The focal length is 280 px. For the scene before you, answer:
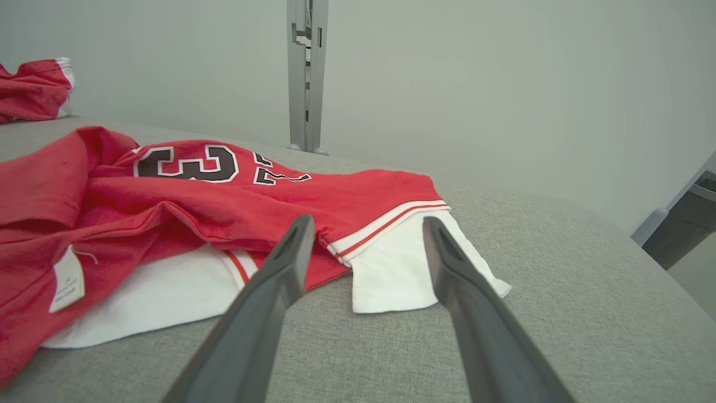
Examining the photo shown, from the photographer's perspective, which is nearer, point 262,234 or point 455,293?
point 455,293

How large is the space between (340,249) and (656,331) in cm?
27.8

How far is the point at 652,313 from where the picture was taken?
0.236 meters

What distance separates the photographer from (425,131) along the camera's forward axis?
2.124 ft

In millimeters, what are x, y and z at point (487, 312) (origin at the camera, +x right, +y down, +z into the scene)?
(32, 27, 66)

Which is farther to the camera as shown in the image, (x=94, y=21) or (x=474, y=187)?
(x=94, y=21)

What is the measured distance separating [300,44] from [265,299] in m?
0.615

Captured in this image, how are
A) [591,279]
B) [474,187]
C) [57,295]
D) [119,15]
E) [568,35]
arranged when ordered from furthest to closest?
[119,15], [568,35], [474,187], [591,279], [57,295]

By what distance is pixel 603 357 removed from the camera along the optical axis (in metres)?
0.192

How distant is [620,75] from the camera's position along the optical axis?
1.778 feet

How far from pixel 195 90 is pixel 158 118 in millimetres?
143

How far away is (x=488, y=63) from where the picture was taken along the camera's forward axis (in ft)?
1.817

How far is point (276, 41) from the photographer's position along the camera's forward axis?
1.856 feet

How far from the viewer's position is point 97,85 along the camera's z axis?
651 mm

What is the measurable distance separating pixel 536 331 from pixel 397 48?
0.542 metres

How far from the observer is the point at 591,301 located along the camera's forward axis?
235mm

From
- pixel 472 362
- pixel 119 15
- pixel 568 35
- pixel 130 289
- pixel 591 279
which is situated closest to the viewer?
pixel 472 362

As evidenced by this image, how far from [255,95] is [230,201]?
52.4 centimetres

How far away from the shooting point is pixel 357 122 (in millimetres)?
650

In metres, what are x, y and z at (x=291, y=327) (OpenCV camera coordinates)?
(-0.042, 0.081, 0.177)

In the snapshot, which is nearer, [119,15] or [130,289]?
[130,289]

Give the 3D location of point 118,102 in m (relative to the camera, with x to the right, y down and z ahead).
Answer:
(-0.604, -0.250, 0.672)

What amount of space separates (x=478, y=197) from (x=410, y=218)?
5.23 inches
